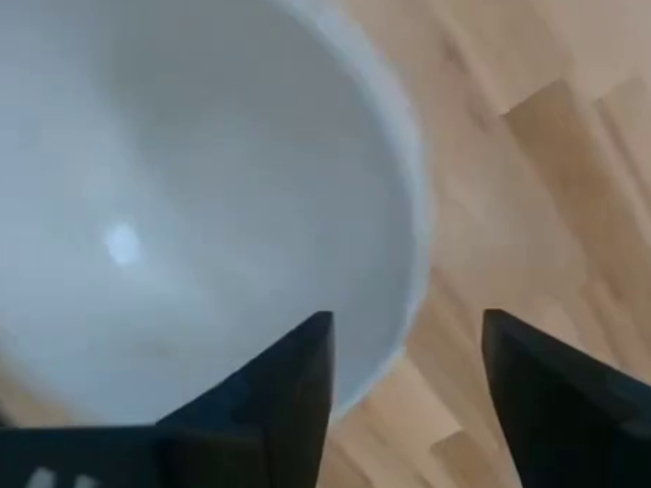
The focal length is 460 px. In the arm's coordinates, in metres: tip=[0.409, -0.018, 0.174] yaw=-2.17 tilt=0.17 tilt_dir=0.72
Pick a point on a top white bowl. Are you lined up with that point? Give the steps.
Top white bowl: pixel (149, 207)
Where the gripper would land: (435, 188)
Offset right in the image ~ -0.103 m
Offset up in the image ~ 0.012 m (measured in the arm's xy plane; from this camera angle, the point appears below the landing spot)
Image right, in the arm's axes = (cos(yaw), sin(yaw)) = (cos(-2.17), sin(-2.17)) = (-0.564, -0.826)
Image up, in the arm's axes = (-sin(yaw), cos(yaw)) = (0.826, -0.564)
Move = offset right * image right + offset up * image up = -0.103 * (-0.564, -0.826) + 0.012 * (0.826, -0.564) = (0.068, 0.078) m
Target = tip + move = (0.409, -0.018) + (0.068, 0.078) = (0.477, 0.060) m
Distance to move = sqrt(0.068**2 + 0.078**2) = 0.103 m
Lined up (within 0.02 m)? 0.103 >= 0.02, so no
